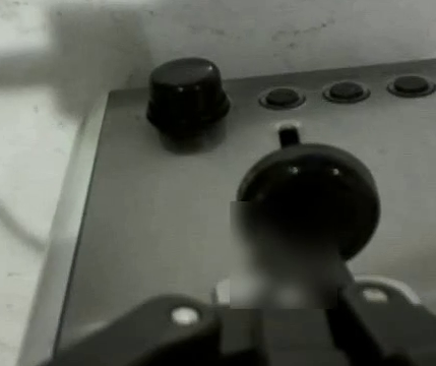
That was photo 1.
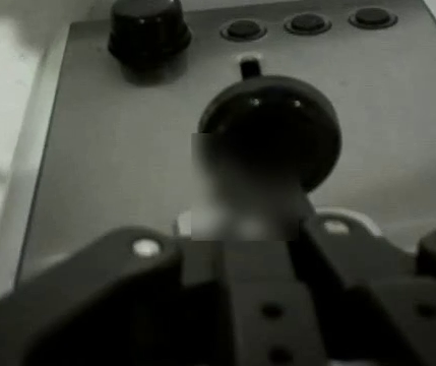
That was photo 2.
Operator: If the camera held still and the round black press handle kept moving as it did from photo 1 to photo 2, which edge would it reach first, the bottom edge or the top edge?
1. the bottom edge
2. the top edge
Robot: 2. the top edge
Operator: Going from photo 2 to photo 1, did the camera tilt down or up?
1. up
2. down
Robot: 1. up
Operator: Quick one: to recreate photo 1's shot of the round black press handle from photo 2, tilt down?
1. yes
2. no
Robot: 2. no
